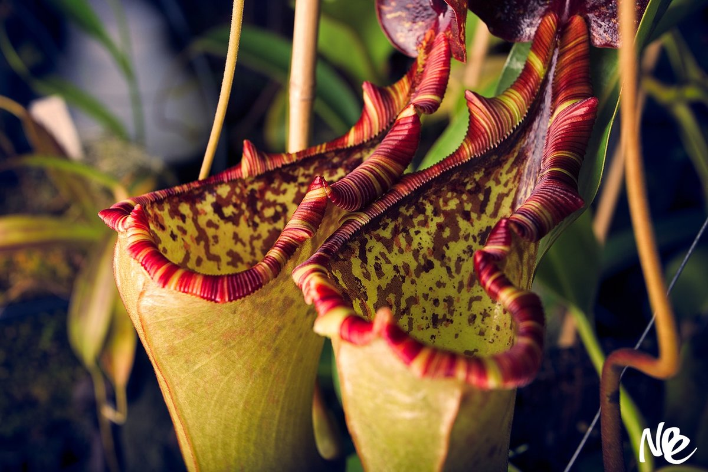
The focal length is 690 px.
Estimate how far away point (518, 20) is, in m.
0.219
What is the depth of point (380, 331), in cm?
16.1
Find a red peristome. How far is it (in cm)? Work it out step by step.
Location: (500, 238)
Endpoints: (412, 366), (582, 20)
Size in the image = √((582 − 412)² + (366 − 20)²) = 386 px
Physical size ≈ 10.1 cm
Distance from the camera = focal length × physical size ÷ size in the image = 690 × 10.1 ÷ 386 = 18.1 cm
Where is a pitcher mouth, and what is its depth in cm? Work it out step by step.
Location: (479, 241)
Endpoints: (386, 343), (587, 39)
Size in the image = √((587 − 386)² + (343 − 39)²) = 364 px
Physical size ≈ 10.4 cm
Distance from the camera = focal length × physical size ÷ size in the image = 690 × 10.4 ÷ 364 = 19.7 cm
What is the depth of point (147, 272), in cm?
18.7
